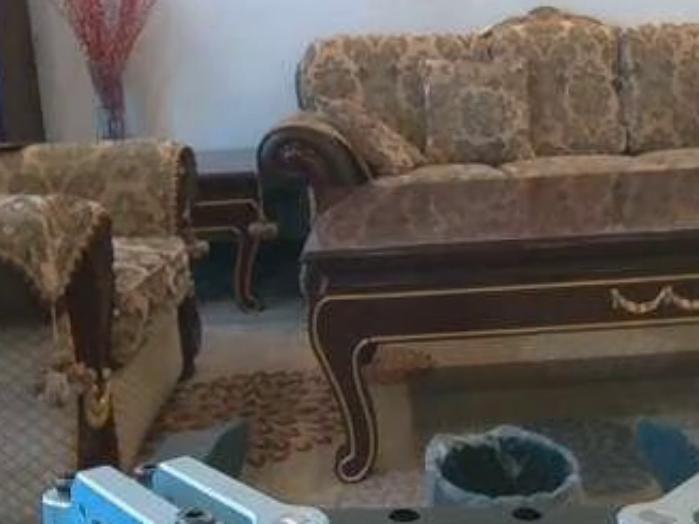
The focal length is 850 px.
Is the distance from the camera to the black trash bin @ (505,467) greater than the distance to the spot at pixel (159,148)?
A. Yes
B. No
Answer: B
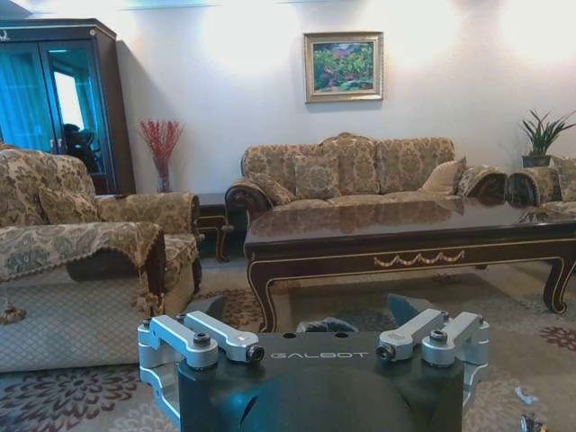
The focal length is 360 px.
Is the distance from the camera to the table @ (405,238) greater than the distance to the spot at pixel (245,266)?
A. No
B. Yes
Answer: A
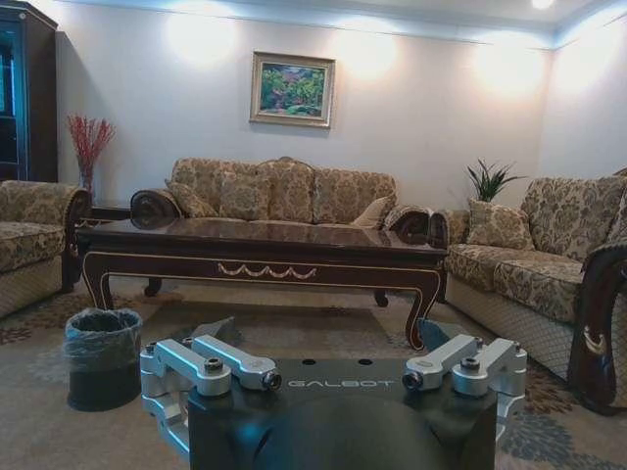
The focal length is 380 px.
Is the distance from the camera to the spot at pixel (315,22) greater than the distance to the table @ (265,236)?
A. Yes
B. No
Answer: A
